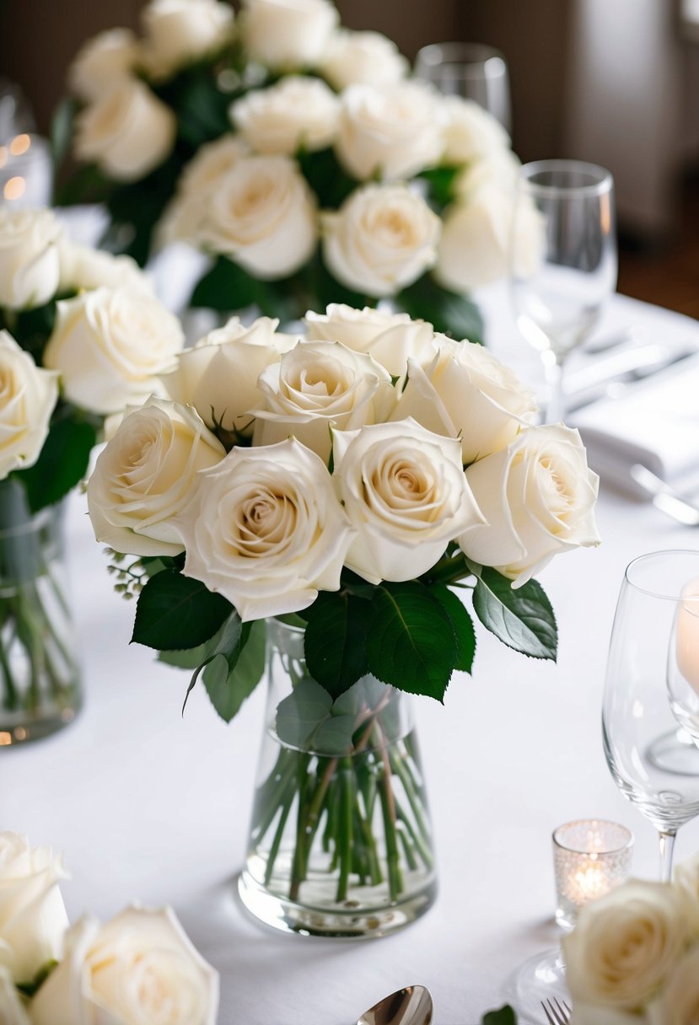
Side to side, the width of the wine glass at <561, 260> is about 7.5 centimetres.
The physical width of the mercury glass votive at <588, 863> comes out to 4.1 centimetres.
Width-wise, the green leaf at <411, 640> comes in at 5.6 centimetres.
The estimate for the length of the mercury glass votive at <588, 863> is 5.9 centimetres.
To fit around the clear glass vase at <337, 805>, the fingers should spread 8.9 centimetres.
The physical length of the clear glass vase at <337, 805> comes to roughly 16.0 centimetres.
